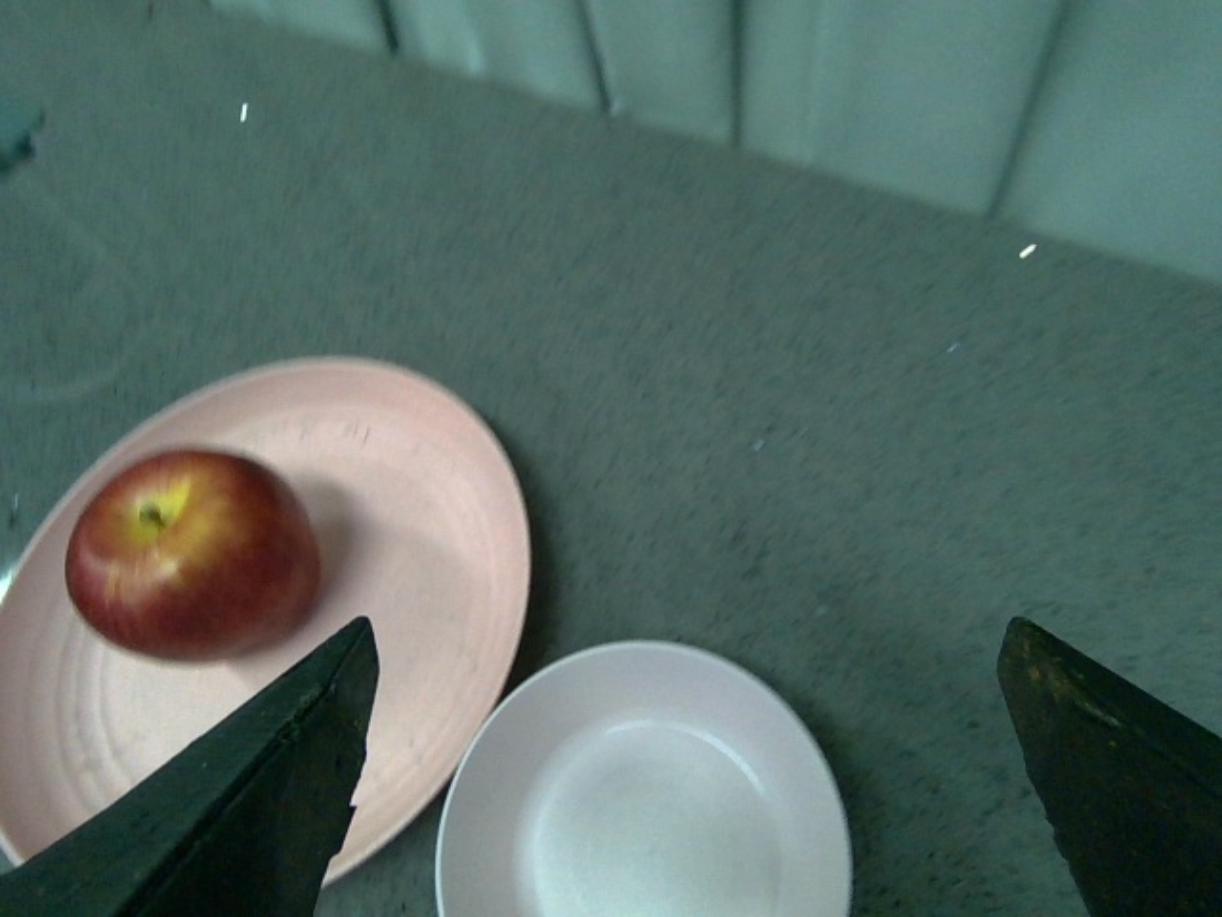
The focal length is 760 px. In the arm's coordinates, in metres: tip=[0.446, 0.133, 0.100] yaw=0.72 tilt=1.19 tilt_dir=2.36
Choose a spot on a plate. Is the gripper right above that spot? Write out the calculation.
Plate: at (642, 782)
Where the gripper would land: (737, 889)
Offset right in the image ≈ -0.030 m
Offset up in the image ≈ 0.034 m
Image right, in the arm's axes = (cos(yaw), sin(yaw)) = (cos(0.72), sin(0.72)) = (0.752, 0.659)
Image up, in the arm's axes = (-sin(yaw), cos(yaw)) = (-0.659, 0.752)
Move = offset right × image right + offset up × image up = -0.030 × (0.752, 0.659) + 0.034 × (-0.659, 0.752) = (-0.045, 0.006) m
New position = tip + move = (0.446, 0.133) + (-0.045, 0.006) = (0.401, 0.139) m
Distance to move = √((-0.045)² + 0.006²) = 0.045 m
Lined up (within 0.02 m)? 0.045 ≥ 0.02, so no
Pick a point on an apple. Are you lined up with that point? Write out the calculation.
Apple: at (193, 564)
Where the gripper would land: (737, 889)
Offset right in the image ≈ -0.181 m
Offset up in the image ≈ 0.094 m
Image right, in the arm's axes = (cos(yaw), sin(yaw)) = (cos(0.72), sin(0.72)) = (0.752, 0.659)
Image up, in the arm's axes = (-sin(yaw), cos(yaw)) = (-0.659, 0.752)
Move = offset right × image right + offset up × image up = -0.181 × (0.752, 0.659) + 0.094 × (-0.659, 0.752) = (-0.198, -0.049) m
New position = tip + move = (0.446, 0.133) + (-0.198, -0.049) = (0.248, 0.084) m
Distance to move = √((-0.198)² + (-0.049)²) = 0.204 m
Lined up (within 0.02 m)? 0.204 ≥ 0.02, so no
